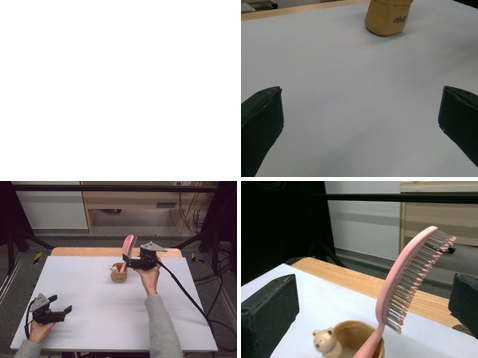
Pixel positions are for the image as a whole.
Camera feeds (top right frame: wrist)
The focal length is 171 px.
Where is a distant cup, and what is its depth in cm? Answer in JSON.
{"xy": [388, 13], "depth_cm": 30.3}
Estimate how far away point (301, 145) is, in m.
0.16
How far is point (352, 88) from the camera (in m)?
0.22
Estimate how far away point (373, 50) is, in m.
0.29
